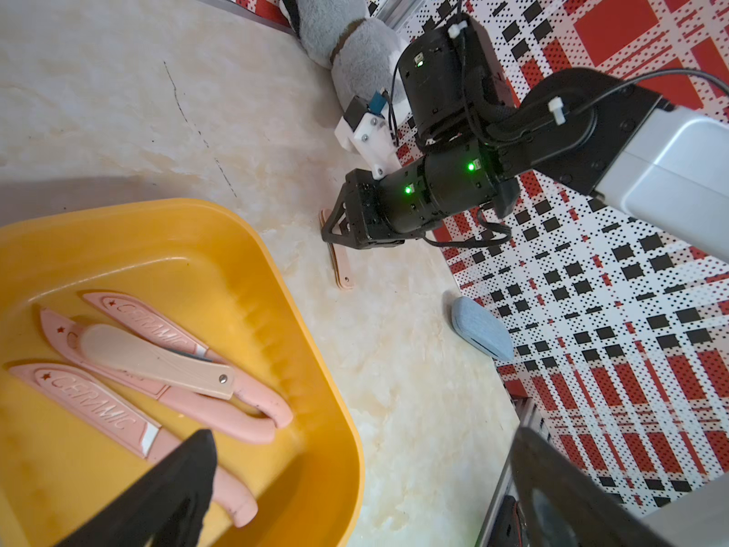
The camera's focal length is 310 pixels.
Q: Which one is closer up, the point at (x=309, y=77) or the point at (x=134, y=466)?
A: the point at (x=134, y=466)
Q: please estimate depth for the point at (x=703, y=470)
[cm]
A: 47.4 cm
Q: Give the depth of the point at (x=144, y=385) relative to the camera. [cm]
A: 21.0 cm
